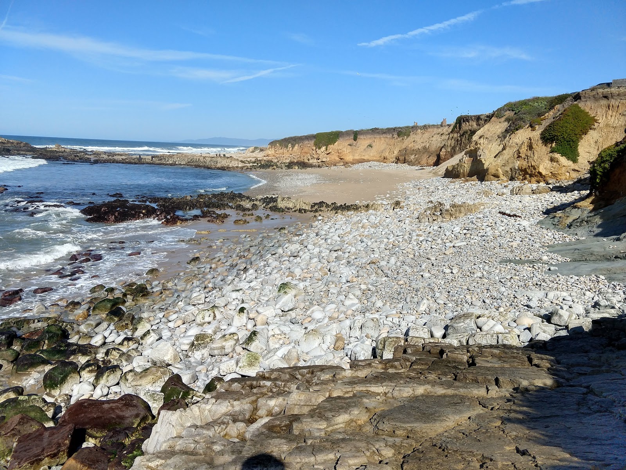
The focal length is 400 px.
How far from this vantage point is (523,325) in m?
5.87

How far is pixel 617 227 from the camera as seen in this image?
8578 mm

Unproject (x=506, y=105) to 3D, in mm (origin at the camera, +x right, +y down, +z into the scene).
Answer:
(11322, -7544, 23234)

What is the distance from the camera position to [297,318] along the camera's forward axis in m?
7.67

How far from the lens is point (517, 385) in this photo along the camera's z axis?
423cm

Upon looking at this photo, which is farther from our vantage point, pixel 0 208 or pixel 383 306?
pixel 0 208

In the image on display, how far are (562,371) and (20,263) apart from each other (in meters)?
13.9

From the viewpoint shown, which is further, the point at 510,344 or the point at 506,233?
the point at 506,233

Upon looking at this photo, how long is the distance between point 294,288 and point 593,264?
5.81 metres

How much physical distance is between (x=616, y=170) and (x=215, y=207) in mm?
18533

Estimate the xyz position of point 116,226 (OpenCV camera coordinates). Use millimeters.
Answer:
(-8944, -365, 18062)

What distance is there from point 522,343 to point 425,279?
2.91 meters

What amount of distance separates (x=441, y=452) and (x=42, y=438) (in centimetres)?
468

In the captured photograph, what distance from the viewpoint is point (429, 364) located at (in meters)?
5.07

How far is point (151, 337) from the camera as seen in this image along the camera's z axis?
7.62 meters

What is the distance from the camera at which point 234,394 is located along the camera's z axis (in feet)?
16.5

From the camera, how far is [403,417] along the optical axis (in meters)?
3.91

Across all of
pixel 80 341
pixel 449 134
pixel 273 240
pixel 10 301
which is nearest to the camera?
pixel 80 341

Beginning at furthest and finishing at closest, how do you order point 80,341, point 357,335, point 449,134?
point 449,134 → point 80,341 → point 357,335

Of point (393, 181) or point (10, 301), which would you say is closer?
point (10, 301)

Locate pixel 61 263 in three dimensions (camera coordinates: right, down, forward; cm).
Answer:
(-789, 88, 1247)

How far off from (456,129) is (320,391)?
1295 inches

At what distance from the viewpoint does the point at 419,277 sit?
851 cm
